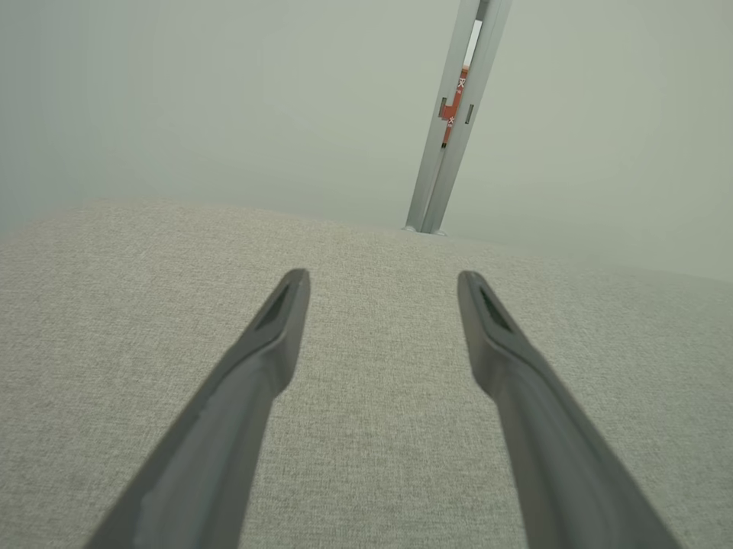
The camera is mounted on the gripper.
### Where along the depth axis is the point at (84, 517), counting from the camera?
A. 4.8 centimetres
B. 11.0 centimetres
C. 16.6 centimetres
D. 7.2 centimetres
C. 16.6 centimetres

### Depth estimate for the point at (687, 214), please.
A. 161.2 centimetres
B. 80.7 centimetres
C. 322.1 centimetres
B. 80.7 centimetres

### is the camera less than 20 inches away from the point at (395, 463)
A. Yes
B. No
A. Yes

